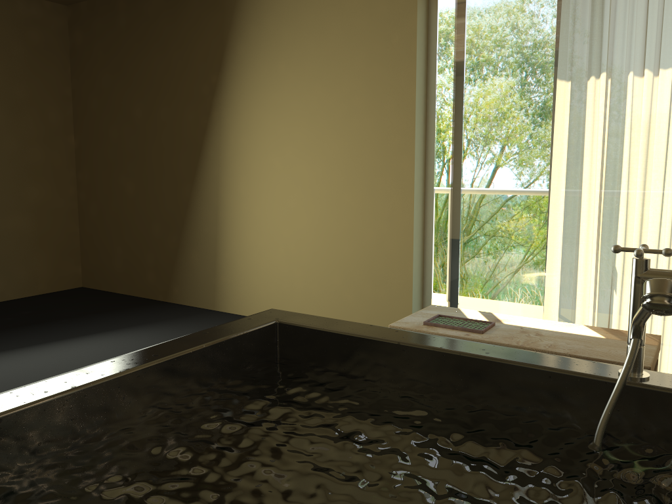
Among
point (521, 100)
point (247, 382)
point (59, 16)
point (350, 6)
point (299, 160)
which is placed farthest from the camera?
point (59, 16)

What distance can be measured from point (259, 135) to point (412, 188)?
131 centimetres

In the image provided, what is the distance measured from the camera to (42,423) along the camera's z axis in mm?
990

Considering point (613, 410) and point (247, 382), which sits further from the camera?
point (247, 382)

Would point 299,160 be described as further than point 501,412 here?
Yes

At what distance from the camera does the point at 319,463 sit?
101 cm

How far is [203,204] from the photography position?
4.71 meters

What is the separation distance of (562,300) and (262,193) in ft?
7.34

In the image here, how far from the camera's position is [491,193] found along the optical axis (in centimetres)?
359

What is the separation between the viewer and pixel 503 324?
111 inches

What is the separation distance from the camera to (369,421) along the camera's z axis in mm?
1165

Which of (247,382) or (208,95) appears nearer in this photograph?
(247,382)

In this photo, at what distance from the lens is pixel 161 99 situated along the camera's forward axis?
4856 mm

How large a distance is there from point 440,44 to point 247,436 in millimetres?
3151

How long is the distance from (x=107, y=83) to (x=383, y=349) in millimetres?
4732

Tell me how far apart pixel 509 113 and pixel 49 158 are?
414cm

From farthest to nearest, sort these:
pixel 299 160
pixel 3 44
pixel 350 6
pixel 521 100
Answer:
1. pixel 3 44
2. pixel 299 160
3. pixel 350 6
4. pixel 521 100

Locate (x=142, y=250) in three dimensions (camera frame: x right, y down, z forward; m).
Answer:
(-1.72, 0.06, 5.19)

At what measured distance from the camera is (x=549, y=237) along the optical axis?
10.6ft

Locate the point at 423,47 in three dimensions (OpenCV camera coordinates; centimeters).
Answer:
(55, -123, 366)

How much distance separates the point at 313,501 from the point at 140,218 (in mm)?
4628

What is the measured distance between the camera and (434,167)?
12.4 feet

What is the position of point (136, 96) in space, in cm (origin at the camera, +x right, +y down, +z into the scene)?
(-172, -126, 502)
